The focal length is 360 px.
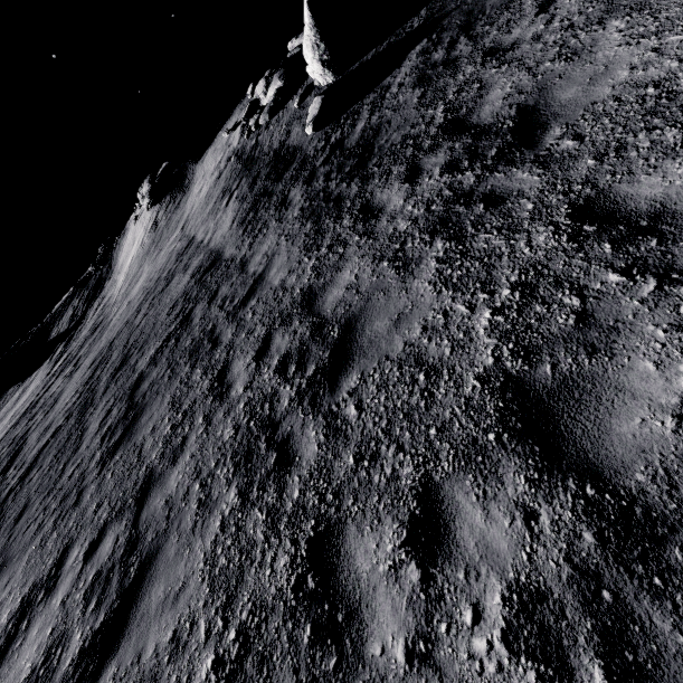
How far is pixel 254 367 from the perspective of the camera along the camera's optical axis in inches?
234

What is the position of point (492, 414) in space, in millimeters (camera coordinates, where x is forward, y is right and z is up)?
(2935, 1245, -599)

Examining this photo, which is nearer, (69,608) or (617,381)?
(617,381)

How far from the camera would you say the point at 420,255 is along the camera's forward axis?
4849mm

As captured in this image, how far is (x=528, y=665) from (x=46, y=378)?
2843 cm

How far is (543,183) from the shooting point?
416cm

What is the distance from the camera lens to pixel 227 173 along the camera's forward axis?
53.8ft

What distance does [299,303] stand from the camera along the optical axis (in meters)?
6.30

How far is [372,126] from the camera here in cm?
896

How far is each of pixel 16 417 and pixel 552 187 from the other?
87.4ft

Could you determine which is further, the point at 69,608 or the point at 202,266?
the point at 202,266

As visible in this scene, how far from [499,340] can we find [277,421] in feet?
9.43

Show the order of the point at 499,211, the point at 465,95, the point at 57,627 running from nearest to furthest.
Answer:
1. the point at 499,211
2. the point at 57,627
3. the point at 465,95

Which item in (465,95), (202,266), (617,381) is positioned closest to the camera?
(617,381)

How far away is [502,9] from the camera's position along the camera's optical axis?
7935 millimetres

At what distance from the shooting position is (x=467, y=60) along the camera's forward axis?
302 inches

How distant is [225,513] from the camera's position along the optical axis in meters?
4.26

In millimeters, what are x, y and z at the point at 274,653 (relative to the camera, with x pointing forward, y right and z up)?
(2895, -544, -2528)

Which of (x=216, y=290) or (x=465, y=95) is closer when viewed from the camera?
(x=465, y=95)

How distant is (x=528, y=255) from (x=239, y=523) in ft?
14.0

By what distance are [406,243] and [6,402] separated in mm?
39553

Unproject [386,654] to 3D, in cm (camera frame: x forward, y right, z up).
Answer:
(241, 30, -212)

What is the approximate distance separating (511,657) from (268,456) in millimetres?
3026
